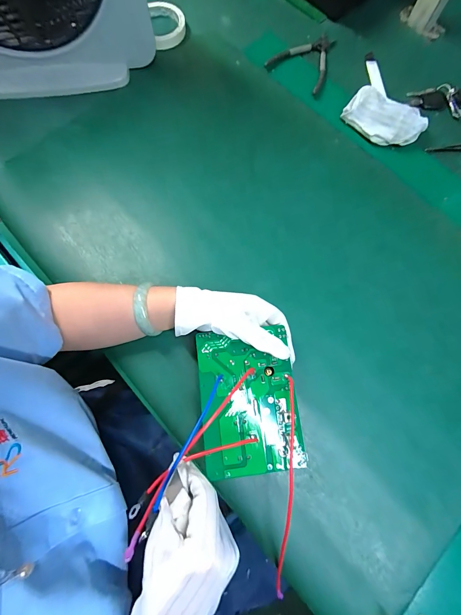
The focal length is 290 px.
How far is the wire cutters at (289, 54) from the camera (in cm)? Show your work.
Opposite edges: (266, 61), (320, 92)
Real size ≈ 11.4 cm
Size in pixels = √((320 − 266)² + (92 − 61)²) = 62 px
Distance = focal length × real size ÷ size in pixels = 290 × 11.4 ÷ 62 = 53.3 cm
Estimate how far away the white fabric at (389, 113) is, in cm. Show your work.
Opposite edges: (347, 103), (418, 138)
Real size ≈ 13.1 cm
Size in pixels = √((418 − 347)² + (138 − 103)²) = 79 px
Distance = focal length × real size ÷ size in pixels = 290 × 13.1 ÷ 79 = 48.1 cm
